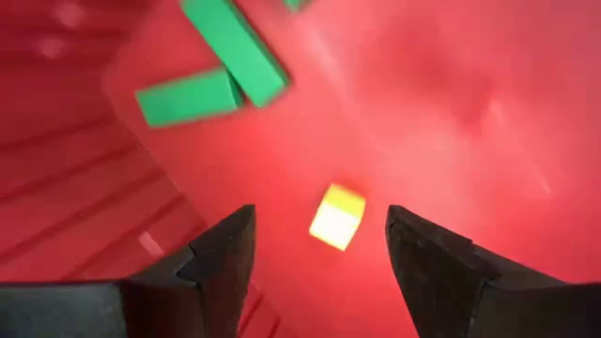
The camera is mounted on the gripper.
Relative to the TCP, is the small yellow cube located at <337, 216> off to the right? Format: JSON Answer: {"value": true}
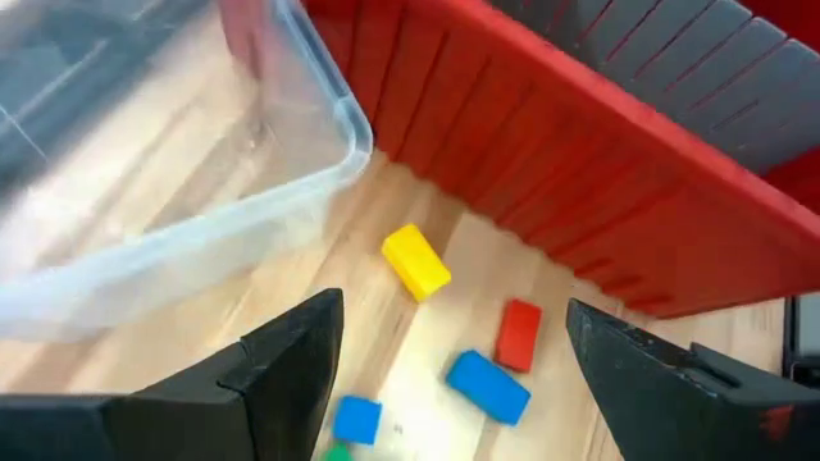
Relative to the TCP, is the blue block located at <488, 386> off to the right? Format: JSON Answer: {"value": true}
